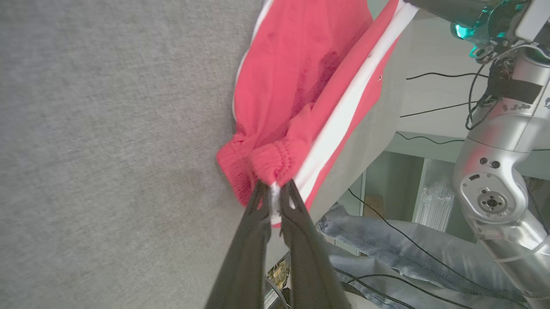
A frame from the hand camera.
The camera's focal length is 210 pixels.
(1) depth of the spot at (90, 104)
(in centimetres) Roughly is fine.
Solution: 10
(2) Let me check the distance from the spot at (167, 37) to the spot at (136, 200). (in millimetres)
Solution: 99
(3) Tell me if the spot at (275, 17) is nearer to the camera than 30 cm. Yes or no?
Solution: yes
